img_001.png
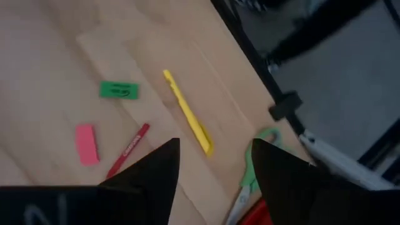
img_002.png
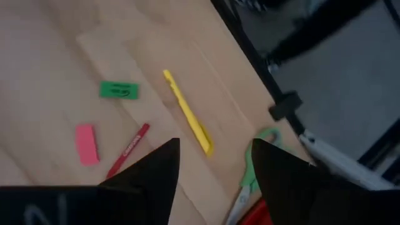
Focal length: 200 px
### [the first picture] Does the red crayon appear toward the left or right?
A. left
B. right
A. left

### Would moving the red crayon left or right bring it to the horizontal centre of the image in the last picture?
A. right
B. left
A. right

